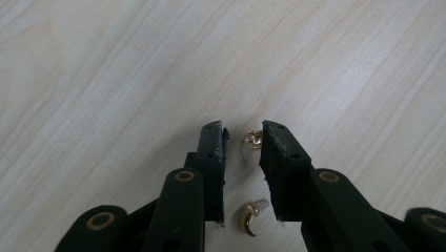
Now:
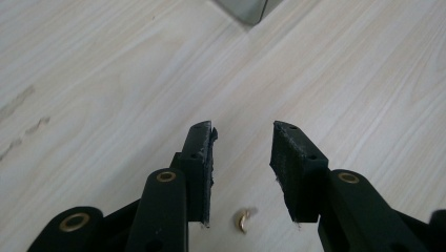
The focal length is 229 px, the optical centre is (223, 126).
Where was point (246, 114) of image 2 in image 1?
[246, 72]
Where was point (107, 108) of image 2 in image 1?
[40, 76]
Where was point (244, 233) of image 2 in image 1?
[250, 233]
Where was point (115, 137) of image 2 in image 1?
[58, 117]
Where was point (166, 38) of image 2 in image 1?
out of view
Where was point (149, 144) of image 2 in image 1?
[110, 124]
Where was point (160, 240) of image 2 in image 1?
on the gripper
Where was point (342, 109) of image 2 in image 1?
[380, 57]
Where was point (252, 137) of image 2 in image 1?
[256, 104]
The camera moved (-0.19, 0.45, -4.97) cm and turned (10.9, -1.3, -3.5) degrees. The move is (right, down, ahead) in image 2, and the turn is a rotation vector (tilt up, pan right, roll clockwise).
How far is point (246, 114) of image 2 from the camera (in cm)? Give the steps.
In image 1: (246, 72)
Lens distortion: small
Corrected for the turn = (246, 72) rotated by (-10.9, 1.3, 3.5) degrees = (252, 118)
Shift in x = 252 - 246 = 6 px, too small to triangulate
Depth by eye ~ 17.1 cm
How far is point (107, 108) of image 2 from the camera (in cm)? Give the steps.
In image 1: (40, 76)
Lens distortion: small
Corrected for the turn = (40, 76) rotated by (-10.9, 1.3, 3.5) degrees = (55, 110)
Shift in x = 55 - 107 = -52 px
Pixels from centre = 55 - 223 = -168 px
Depth = (focal length * move right - pixels from centre * move ahead) / shift = (229 * (-0.19) - (-168) * (-4.97)) / (-52) = (-43.51 - 834.96) / (-52) = -878.47 / (-52) = 16.9 cm
